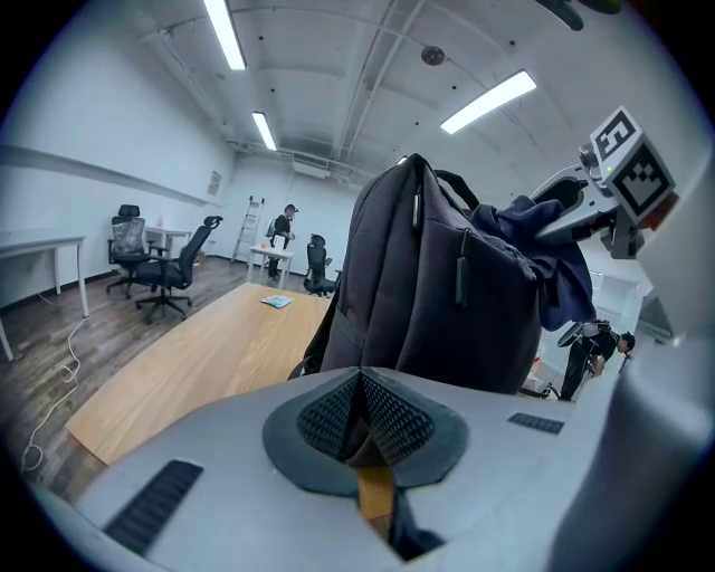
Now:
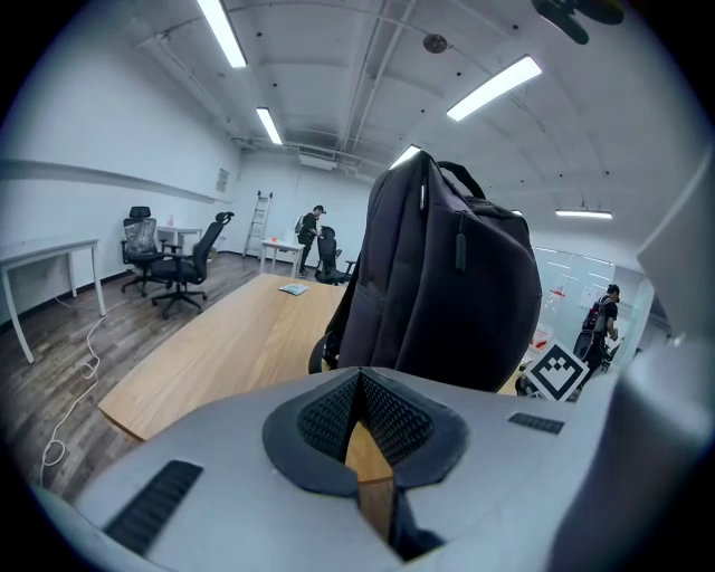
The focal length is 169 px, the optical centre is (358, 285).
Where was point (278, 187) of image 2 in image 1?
[271, 192]
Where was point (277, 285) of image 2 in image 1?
[260, 296]
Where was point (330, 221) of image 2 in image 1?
[320, 230]
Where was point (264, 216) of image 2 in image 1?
[254, 221]
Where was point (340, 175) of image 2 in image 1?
[333, 184]
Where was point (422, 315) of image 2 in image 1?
[410, 363]
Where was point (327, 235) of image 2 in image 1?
[317, 243]
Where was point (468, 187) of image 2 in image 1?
[465, 199]
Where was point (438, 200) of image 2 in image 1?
[435, 215]
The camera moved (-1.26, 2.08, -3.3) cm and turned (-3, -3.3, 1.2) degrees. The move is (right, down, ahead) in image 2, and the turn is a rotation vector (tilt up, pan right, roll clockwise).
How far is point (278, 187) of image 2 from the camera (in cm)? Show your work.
Same point in image 1: (271, 192)
Lens distortion: too large to triangulate
Depth by eye ≈ 391.1 cm
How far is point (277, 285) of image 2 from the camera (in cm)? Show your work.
Same point in image 1: (260, 296)
Lens distortion: too large to triangulate
Depth by eye ≈ 68.1 cm
